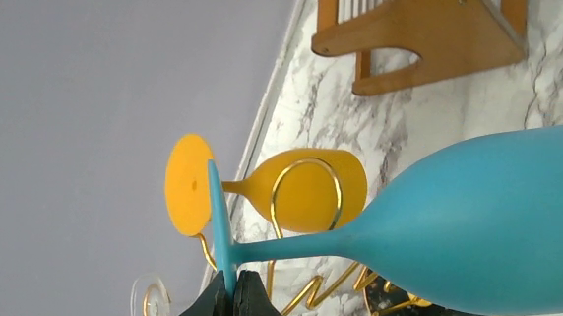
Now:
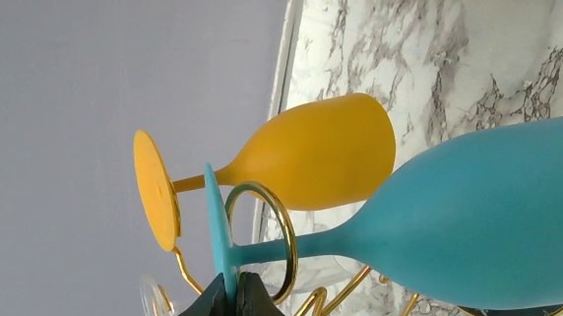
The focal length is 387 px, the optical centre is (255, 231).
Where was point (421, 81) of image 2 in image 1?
[372, 161]
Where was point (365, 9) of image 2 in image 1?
[330, 105]
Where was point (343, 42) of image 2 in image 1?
[310, 127]
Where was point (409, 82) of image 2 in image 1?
[362, 161]
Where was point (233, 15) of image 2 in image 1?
[221, 92]
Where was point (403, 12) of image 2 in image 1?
[360, 111]
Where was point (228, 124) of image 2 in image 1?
hidden
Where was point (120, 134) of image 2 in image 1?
[104, 169]
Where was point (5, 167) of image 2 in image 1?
out of view
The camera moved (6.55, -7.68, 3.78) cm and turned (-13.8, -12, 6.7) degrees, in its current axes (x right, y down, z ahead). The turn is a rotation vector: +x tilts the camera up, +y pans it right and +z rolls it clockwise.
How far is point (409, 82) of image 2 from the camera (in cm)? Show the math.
In image 1: (362, 161)
Lens distortion: small
Without the rotation = (362, 161) rotated by (13.8, 12, -6.7) degrees = (453, 27)
Disparity in y = 27 − 82 = -55 px
Pixels from centre = 27 − 231 = -204 px
Depth = (focal length × move down − pixels from centre × move ahead) ÷ disparity = (387 × (-7.68) − (-204) × 3.78) ÷ (-55) = (-2972.16 − (-771.12)) ÷ (-55) = -2201.04 ÷ (-55) = 40.0 cm
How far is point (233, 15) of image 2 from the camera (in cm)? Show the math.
In image 1: (221, 92)
Lens distortion: small
Without the rotation = (221, 92) rotated by (13.8, 12, -6.7) degrees = (279, -25)
Disparity in x = 279 − 233 = 46 px
Pixels from centre = 279 − 255 = 24 px
Depth = (focal length × move right − pixels from centre × move ahead) ÷ disparity = (387 × 6.55 − 24 × 3.78) ÷ 46 = (2534.85 − 90.72) ÷ 46 = 2444.13 ÷ 46 = 53.1 cm
